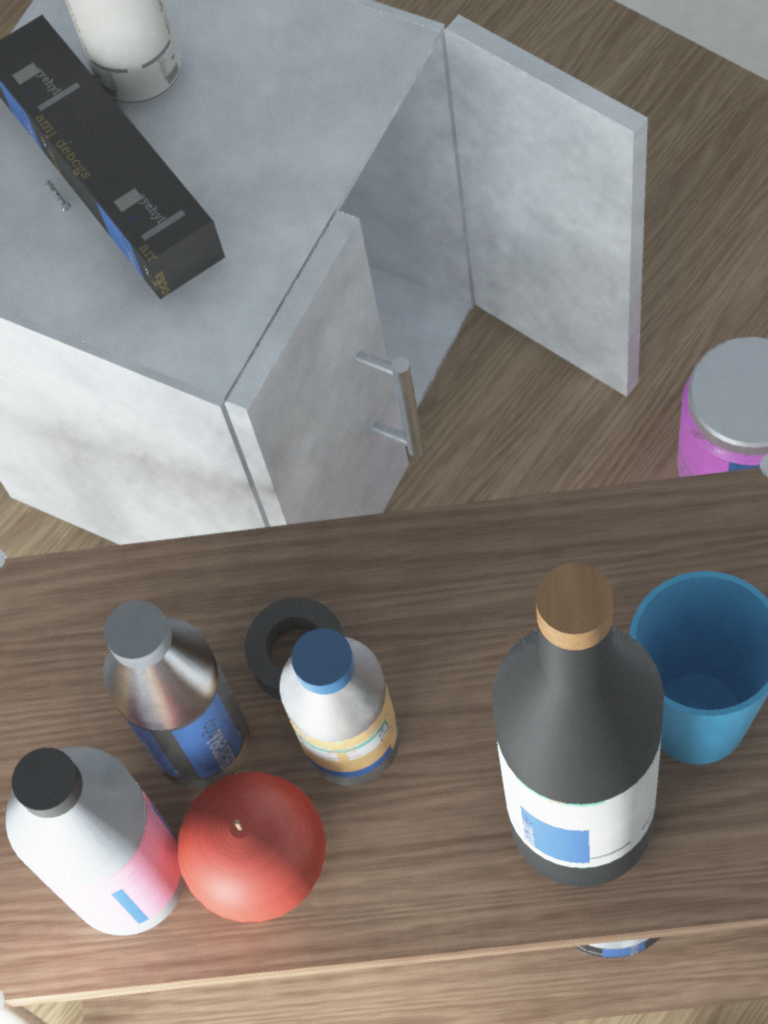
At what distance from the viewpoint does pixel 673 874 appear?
39.34 inches

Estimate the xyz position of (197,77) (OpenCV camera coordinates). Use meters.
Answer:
(-0.111, -0.258, 1.138)

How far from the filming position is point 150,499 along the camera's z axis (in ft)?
4.07

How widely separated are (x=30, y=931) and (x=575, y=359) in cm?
58.7

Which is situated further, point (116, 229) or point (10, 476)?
point (10, 476)

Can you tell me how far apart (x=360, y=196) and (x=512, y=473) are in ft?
0.73

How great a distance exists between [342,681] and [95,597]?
0.22 m

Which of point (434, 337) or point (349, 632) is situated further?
point (434, 337)

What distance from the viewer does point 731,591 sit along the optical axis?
3.131 ft

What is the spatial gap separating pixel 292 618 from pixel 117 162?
27.3 centimetres

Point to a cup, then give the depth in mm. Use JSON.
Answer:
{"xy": [706, 660], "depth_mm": 1025}

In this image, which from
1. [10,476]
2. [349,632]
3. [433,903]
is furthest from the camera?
[10,476]

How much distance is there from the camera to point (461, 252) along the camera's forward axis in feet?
4.44

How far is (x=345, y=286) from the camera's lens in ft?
3.63

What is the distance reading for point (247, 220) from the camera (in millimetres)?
1091

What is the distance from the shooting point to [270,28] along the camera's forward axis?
45.22 inches

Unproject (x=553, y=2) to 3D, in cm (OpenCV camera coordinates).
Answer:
(13.6, -40.7, 153.2)

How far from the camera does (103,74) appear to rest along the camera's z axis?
111.3 centimetres
